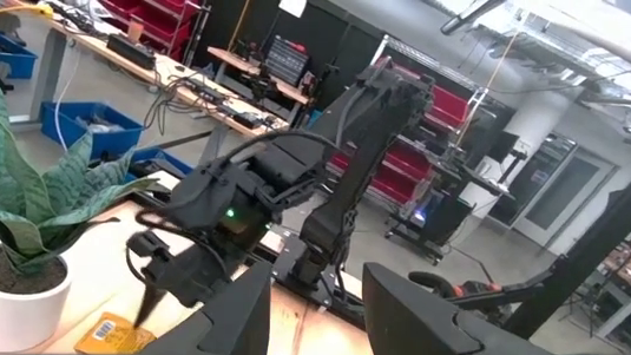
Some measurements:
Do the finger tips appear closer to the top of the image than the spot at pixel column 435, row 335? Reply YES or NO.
YES.
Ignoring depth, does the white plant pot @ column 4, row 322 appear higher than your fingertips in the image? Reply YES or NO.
NO.
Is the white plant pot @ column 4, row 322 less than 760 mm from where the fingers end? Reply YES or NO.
YES.
